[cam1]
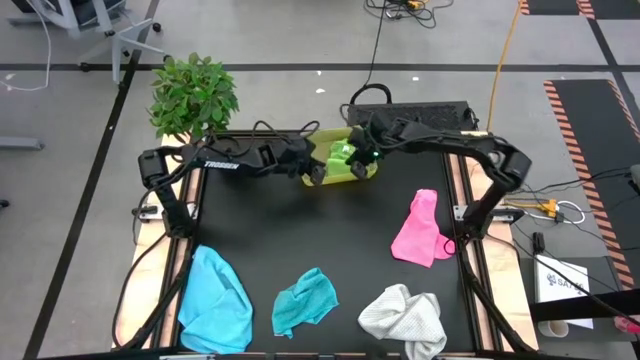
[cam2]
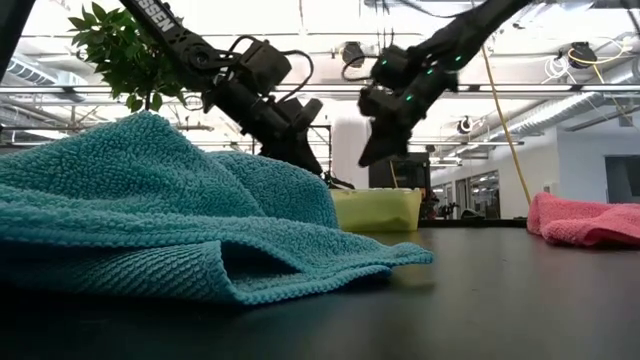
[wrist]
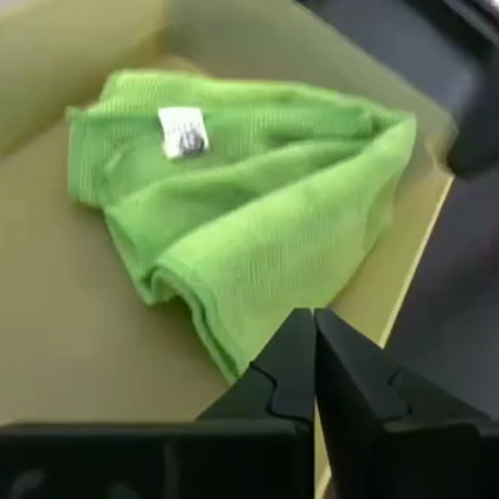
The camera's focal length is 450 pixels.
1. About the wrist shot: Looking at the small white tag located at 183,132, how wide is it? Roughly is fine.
It's about 2 centimeters across.
